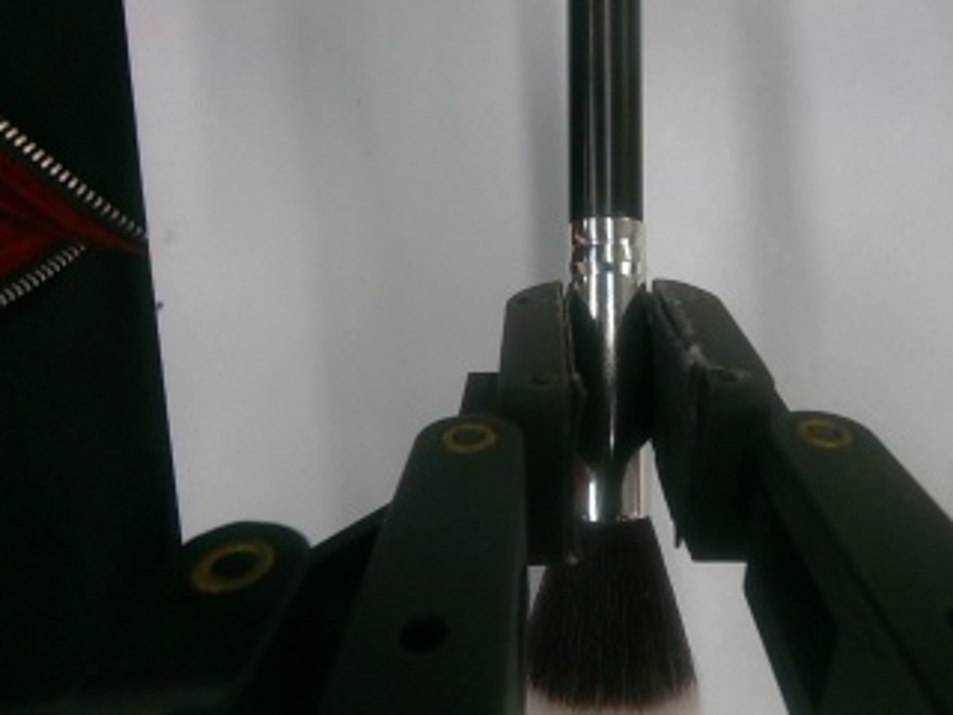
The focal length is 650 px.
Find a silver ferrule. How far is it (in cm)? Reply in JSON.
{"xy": [609, 236], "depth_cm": 9.0}
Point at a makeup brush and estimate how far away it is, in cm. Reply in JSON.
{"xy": [609, 647], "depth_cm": 8.2}
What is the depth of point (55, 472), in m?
0.18
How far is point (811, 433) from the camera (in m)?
0.07
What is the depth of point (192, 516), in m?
0.18
